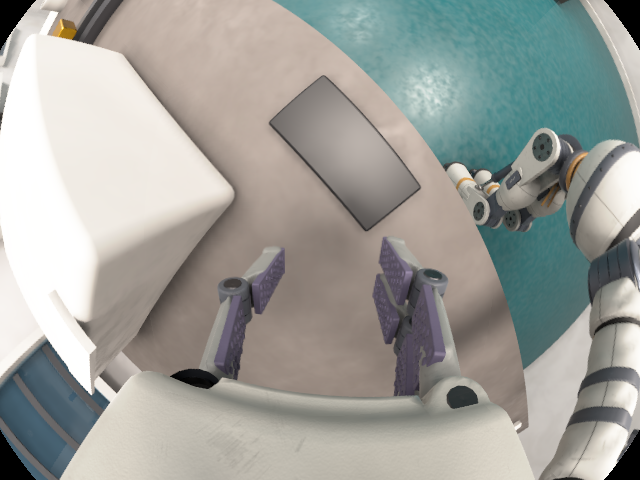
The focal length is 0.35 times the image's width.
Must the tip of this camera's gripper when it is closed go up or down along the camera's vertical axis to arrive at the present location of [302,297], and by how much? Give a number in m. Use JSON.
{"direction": "down", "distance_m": 0.062}

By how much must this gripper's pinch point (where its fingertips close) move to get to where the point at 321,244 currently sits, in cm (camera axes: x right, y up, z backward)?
(-0.4, 1.5, -15.9)

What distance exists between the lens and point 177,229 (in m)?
0.166

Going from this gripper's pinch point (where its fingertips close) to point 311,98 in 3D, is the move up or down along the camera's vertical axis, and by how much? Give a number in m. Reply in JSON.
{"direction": "up", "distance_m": 0.182}

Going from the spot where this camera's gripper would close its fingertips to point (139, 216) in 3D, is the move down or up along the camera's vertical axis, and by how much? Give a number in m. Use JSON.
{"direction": "up", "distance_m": 0.037}

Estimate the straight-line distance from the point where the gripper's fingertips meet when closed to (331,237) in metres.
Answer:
0.156

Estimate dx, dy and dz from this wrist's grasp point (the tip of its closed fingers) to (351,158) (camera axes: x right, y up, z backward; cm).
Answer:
(3.0, 11.3, -11.2)

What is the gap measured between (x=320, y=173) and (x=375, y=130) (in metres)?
0.081

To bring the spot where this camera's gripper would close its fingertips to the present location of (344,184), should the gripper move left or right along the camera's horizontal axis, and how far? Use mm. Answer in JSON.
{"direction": "right", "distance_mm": 22}

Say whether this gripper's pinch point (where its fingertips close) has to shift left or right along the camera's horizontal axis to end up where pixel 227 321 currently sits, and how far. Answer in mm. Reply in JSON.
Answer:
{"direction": "left", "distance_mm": 39}

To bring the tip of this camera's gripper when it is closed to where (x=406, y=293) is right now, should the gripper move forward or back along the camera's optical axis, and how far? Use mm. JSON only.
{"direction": "back", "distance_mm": 35}

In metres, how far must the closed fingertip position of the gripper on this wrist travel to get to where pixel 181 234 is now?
0.153

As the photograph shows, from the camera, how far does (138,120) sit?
162 millimetres

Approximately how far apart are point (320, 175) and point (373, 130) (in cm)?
8.1

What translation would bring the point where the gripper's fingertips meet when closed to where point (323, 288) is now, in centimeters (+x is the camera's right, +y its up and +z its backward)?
(-0.1, -4.7, -18.0)

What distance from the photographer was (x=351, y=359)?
35.5cm

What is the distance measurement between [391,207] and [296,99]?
0.170m

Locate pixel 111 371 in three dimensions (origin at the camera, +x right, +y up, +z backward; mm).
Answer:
(-744, -469, -449)

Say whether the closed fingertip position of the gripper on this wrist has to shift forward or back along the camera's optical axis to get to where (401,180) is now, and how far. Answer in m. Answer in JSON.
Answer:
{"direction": "forward", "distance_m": 0.115}

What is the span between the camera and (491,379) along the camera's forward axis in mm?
373
